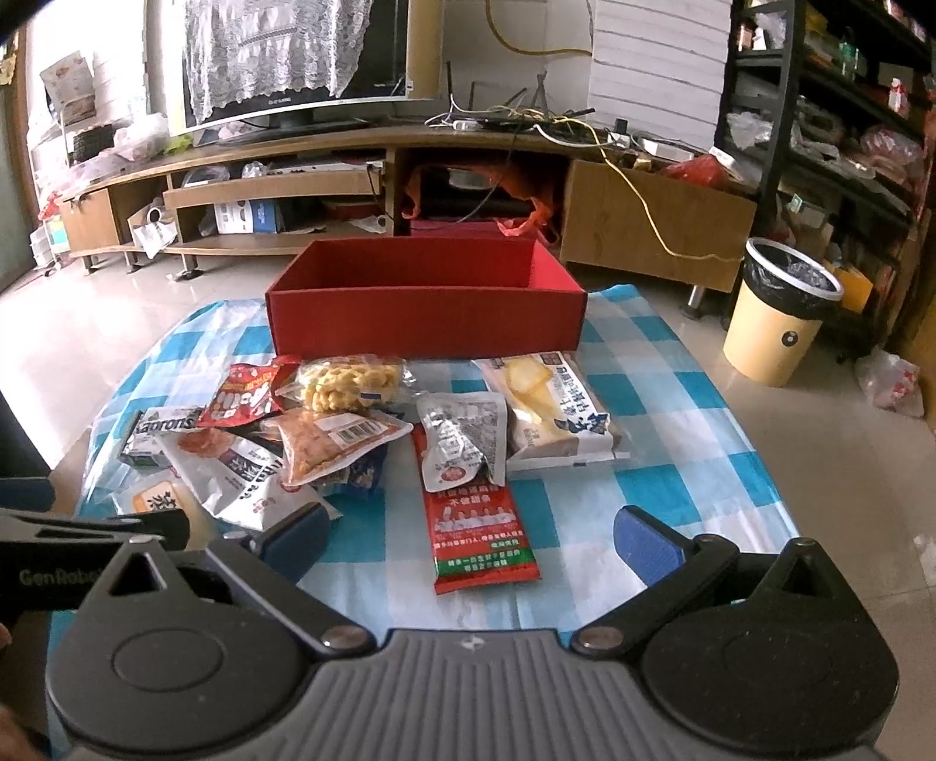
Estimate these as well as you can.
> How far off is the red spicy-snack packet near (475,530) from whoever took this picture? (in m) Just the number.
0.260
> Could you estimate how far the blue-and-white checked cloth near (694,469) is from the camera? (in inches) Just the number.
12.3
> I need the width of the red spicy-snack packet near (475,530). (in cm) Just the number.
5.7
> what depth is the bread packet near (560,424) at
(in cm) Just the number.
31.1
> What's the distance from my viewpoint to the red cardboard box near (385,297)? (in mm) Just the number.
353
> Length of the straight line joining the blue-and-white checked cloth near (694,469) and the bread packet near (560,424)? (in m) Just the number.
0.118
